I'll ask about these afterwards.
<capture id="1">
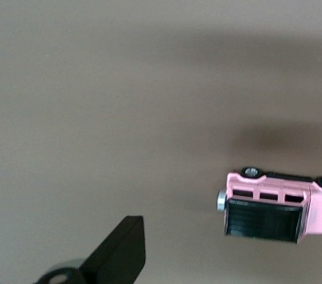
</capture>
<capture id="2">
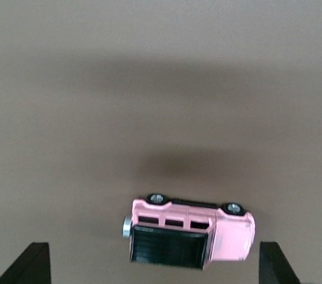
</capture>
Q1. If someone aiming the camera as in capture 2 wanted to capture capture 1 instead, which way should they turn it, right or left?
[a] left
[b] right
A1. a

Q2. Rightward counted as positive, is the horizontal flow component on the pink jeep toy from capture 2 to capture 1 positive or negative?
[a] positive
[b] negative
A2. a

